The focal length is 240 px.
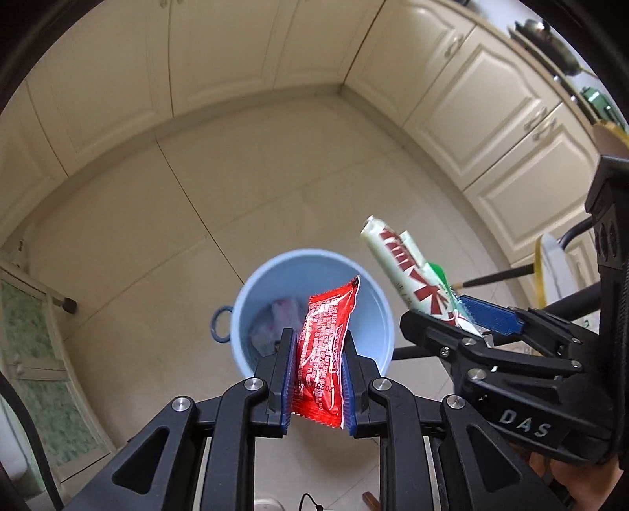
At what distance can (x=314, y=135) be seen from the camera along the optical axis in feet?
3.169

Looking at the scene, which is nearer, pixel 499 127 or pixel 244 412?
pixel 244 412

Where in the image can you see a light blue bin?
(310, 271)

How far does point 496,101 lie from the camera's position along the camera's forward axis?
597 mm

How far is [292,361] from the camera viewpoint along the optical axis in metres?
0.094

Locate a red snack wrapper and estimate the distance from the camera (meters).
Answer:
[324, 350], 0.105 meters

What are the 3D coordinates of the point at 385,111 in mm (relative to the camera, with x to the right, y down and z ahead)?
(356, -852, 1052)

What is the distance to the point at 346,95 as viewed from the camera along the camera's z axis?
1.148 meters

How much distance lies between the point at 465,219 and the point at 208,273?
1145 millimetres

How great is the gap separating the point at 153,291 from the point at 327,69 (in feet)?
4.165

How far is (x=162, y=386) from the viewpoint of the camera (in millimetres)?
523

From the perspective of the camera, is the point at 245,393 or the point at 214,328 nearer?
the point at 245,393

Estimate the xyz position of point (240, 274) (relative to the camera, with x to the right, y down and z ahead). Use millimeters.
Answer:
(-211, -10, 689)

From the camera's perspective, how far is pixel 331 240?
2.642 feet

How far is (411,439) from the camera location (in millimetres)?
52

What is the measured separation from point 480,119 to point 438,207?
1.525 feet

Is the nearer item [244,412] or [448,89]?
[244,412]

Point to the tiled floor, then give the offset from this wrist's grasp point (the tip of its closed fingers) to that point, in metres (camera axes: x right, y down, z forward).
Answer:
[197,165], offset (-0.424, -0.439, 0.640)

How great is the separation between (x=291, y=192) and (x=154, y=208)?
0.472 m

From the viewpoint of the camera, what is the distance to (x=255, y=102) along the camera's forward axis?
93.9 cm
